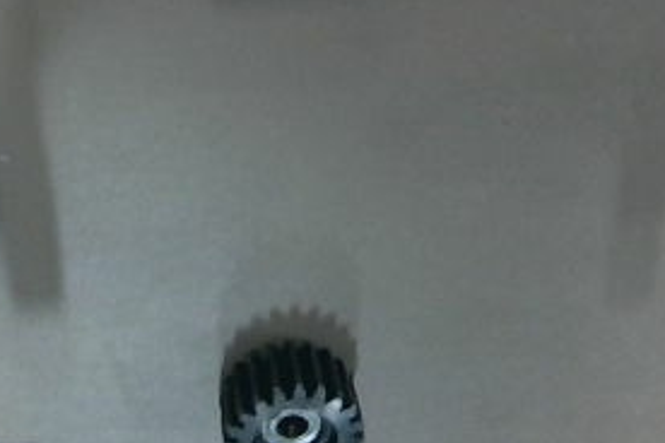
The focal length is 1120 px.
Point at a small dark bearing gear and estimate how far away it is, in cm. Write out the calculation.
Position in the image: (295, 429)
Edge pixels: (222, 416), (360, 416)
Apparent size = 360 − 222 = 138 px
Actual size ≈ 2.1 cm
Distance from the camera = focal length × actual size ÷ apparent size = 1120 × 2.1 ÷ 138 = 17.0 cm
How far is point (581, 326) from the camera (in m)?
0.181
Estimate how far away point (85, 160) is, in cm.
15.7
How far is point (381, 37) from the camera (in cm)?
15.4
